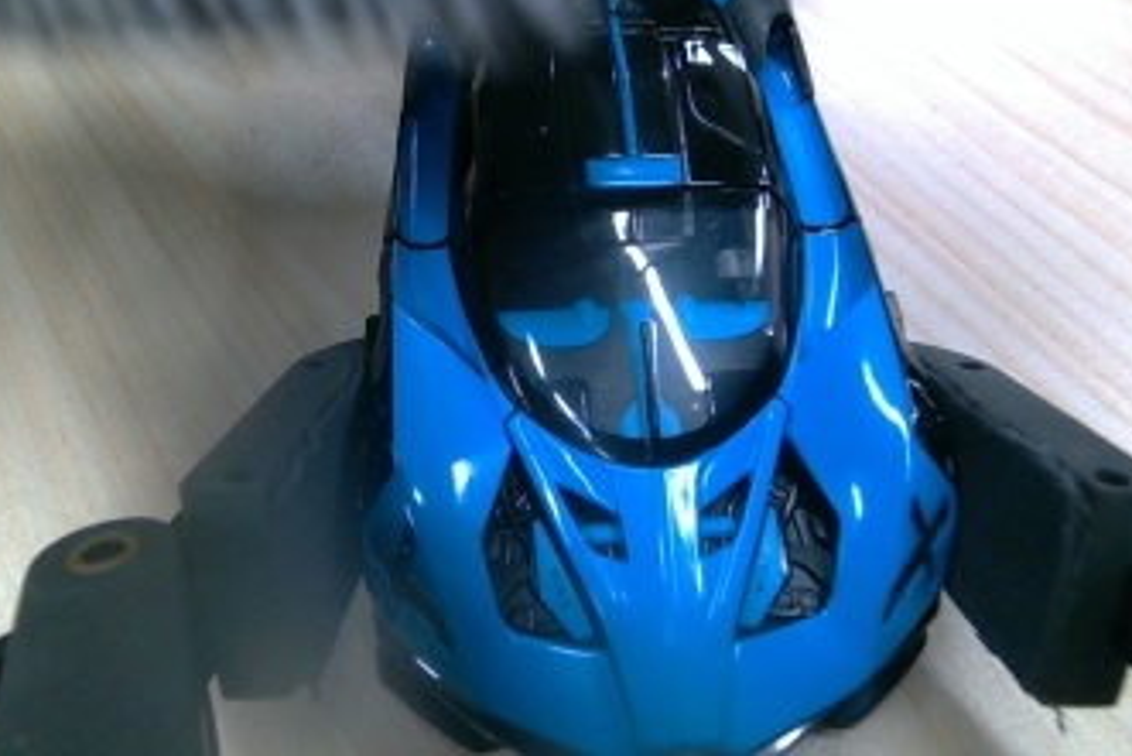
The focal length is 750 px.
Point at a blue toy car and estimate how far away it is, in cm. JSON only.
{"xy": [661, 494], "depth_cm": 7.0}
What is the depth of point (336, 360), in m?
0.086
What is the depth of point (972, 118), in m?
0.141
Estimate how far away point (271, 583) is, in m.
0.063
